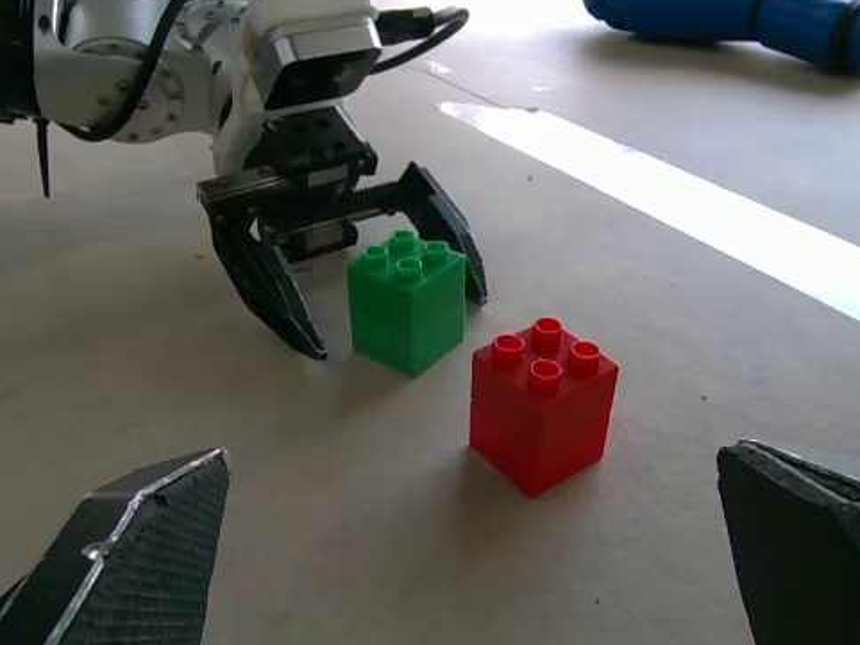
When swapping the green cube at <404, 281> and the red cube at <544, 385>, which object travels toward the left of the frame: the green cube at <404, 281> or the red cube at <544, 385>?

the red cube

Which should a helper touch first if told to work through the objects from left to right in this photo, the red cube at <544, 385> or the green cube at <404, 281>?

the green cube

